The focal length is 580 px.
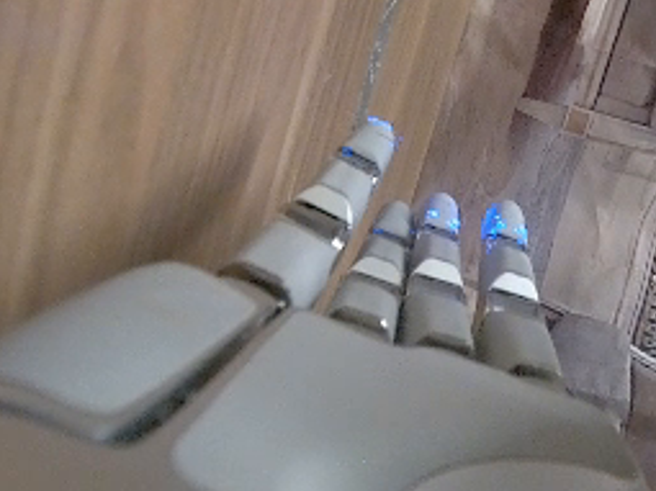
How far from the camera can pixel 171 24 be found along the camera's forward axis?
15.9 cm

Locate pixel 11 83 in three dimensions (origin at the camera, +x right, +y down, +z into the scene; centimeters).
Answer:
(-5.5, -2.8, 12.6)

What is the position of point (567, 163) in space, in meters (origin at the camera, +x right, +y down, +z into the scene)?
(0.228, -0.073, 0.516)

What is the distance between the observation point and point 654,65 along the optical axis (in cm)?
44.5

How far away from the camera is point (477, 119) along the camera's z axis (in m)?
0.529

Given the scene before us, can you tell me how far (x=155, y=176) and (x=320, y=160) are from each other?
12.4cm

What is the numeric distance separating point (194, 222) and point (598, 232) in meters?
0.458

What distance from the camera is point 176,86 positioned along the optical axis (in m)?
0.170

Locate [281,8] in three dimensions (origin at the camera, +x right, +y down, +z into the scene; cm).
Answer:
(-1.4, -7.4, 20.5)

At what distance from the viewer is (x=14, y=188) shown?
0.448ft

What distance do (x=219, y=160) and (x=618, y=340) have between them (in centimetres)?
47.4

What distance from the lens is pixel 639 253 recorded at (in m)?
0.529

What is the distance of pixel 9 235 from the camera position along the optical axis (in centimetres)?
14.0

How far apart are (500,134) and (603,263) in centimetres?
16.5

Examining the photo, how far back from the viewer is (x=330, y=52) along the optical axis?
0.841ft

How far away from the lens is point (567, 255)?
0.549 m

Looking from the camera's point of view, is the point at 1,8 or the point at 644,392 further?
the point at 644,392

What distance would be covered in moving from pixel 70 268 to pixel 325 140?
0.490 ft

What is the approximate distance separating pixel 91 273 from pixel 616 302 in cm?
50.7
